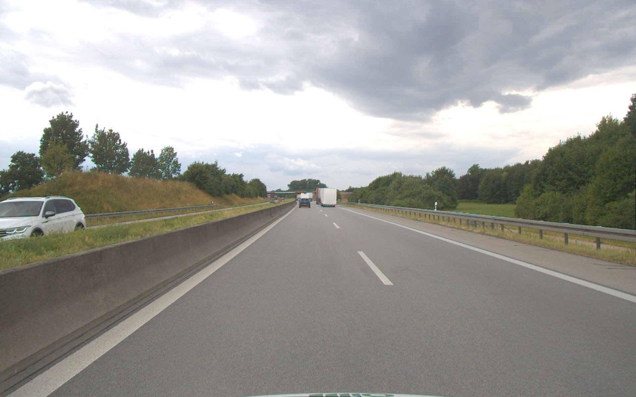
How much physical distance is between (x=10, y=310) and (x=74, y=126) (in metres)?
66.6

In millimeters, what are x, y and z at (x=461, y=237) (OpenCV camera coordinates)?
(5441, 1585, 21094)

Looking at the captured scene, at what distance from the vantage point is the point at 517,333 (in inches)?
241

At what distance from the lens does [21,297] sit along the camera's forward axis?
5.05 meters

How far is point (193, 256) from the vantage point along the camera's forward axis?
11901 millimetres

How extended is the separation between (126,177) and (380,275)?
2894 inches

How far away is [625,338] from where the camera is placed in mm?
5878

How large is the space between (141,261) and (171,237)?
1.97 m

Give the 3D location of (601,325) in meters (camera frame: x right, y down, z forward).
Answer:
(3.40, 1.52, 6.53)

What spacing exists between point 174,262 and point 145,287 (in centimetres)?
213

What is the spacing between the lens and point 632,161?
52244mm

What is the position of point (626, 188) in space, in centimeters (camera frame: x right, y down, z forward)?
(3090, -66, 5448)

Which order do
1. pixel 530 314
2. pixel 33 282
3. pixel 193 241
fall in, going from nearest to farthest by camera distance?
pixel 33 282 < pixel 530 314 < pixel 193 241

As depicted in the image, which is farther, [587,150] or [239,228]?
[587,150]

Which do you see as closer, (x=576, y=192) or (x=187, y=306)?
(x=187, y=306)

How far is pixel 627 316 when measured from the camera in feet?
22.8

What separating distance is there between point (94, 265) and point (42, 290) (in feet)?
4.33

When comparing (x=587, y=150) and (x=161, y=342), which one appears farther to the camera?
(x=587, y=150)

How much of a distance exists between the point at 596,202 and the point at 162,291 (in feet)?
185

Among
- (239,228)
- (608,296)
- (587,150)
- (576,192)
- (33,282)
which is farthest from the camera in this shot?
(587,150)

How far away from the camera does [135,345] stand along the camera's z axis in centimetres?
552

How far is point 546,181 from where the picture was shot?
79621 mm

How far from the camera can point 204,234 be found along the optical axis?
538 inches
